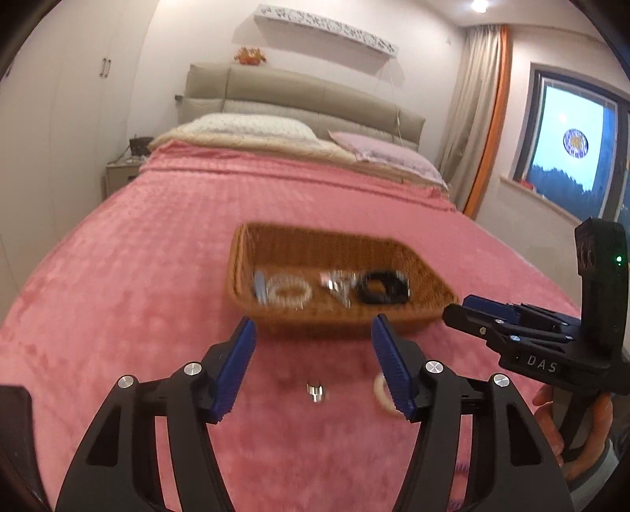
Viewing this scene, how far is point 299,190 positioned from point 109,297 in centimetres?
67.0

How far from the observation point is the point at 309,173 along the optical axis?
3.277 feet

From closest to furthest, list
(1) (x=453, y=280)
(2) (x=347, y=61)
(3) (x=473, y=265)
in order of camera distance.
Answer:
1. (1) (x=453, y=280)
2. (3) (x=473, y=265)
3. (2) (x=347, y=61)

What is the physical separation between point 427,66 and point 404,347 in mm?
2593

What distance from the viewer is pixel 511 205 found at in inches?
57.91

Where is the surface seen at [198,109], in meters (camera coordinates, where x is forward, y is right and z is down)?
(1.221, -0.761, -0.983)

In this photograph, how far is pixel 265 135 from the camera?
1022 mm

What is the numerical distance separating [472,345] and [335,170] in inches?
38.90

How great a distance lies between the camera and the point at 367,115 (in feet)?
5.168

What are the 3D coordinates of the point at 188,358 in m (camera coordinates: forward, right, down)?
(0.198, -0.122, 0.094)

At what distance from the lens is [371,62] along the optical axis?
1478 mm

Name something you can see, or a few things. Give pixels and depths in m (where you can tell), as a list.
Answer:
- brown wicker basket (427, 276): 0.343 m
- pink bedspread (158, 244): 0.340 m
- black bracelet (382, 288)
- clear coil ring (289, 294)

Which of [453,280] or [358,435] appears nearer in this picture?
[358,435]

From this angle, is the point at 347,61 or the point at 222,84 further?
the point at 347,61

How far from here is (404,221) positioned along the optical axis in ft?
2.465

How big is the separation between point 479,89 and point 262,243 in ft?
8.213

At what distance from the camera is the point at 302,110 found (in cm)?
144.2

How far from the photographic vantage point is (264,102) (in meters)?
1.344
